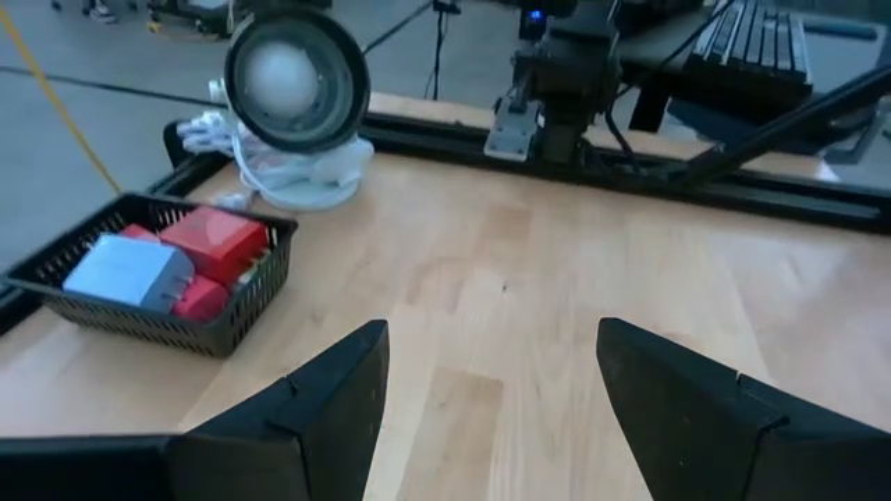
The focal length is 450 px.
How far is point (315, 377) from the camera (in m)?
0.07
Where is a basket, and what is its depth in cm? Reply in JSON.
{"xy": [212, 338], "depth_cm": 28.5}
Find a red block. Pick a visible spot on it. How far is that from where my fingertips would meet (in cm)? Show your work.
Where the fingertips would meet: pixel (491, 334), depth ≈ 11.0 cm
Red block: pixel (220, 238), depth ≈ 31.4 cm
Ahead = object depth - fingertip depth = 31.4 - 11.0 = 20.4 cm
Right of the fingertips ≈ -17.0 cm
Down from the fingertips ≈ -3.1 cm
Straight-line distance = √(ahead² + right² + down²) = √(20.4² + (-17.0)² + (-3.1)²) = 26.7 cm
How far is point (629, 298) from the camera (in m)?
0.38
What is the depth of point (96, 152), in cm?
221.5
